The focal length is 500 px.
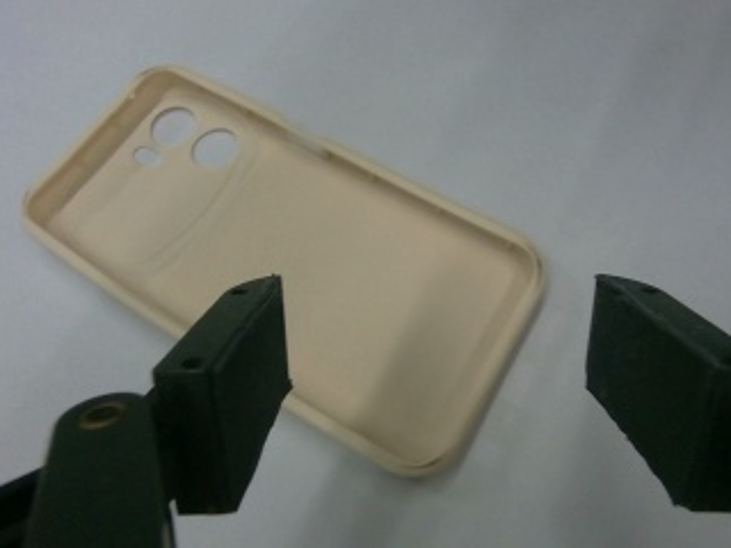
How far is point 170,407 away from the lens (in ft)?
0.217

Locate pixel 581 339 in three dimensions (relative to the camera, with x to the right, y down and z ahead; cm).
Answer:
(6.8, 2.0, 15.1)

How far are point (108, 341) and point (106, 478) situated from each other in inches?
5.02

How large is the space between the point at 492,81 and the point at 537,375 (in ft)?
0.378

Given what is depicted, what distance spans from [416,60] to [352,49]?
1.07 inches

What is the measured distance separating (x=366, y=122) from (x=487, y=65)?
0.055 m

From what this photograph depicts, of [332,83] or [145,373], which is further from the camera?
[332,83]

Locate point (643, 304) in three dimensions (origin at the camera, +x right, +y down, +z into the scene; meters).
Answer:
(0.046, 0.005, 0.079)

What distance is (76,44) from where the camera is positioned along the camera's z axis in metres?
0.220

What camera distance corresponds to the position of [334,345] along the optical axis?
0.159 metres

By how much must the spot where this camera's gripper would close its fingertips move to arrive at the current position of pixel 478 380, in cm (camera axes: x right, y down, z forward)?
(1.7, 2.5, 3.7)

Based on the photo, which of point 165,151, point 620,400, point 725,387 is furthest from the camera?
point 165,151

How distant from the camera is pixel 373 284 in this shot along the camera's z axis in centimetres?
16.5

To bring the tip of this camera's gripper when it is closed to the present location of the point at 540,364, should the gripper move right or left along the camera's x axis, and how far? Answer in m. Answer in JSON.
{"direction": "right", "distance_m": 0.037}

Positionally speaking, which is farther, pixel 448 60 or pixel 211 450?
pixel 448 60

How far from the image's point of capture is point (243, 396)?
0.243ft

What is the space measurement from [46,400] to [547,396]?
15.6 centimetres

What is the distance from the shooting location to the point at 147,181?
0.621 feet

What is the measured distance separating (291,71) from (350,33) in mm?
31

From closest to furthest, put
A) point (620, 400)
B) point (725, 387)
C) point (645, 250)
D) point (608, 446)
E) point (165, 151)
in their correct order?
point (725, 387) → point (620, 400) → point (608, 446) → point (645, 250) → point (165, 151)

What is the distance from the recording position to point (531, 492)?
0.448 ft

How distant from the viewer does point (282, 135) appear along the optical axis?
192 millimetres

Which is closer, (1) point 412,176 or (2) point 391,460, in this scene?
(2) point 391,460

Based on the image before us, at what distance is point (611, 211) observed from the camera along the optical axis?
0.544ft

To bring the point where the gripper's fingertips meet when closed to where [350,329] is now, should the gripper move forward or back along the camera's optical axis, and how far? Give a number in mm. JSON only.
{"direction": "forward", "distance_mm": 47}

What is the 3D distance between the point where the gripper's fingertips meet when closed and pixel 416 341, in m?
0.046

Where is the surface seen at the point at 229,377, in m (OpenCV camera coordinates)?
(-0.019, 0.014, 0.070)
